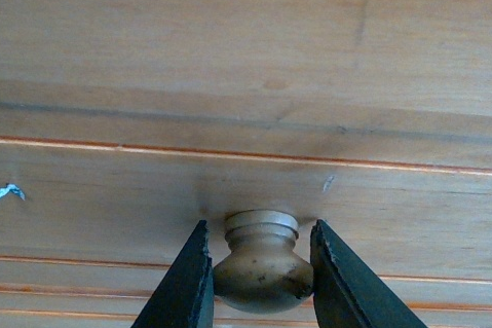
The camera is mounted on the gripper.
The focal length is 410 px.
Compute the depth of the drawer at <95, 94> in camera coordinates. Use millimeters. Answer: Approximately 63 mm.
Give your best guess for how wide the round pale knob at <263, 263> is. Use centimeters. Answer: Something like 1.8 cm.
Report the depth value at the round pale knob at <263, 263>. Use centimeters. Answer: Somewhere near 8.5 cm.
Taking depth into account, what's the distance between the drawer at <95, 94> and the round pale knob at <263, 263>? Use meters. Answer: Best guess: 0.049 m.
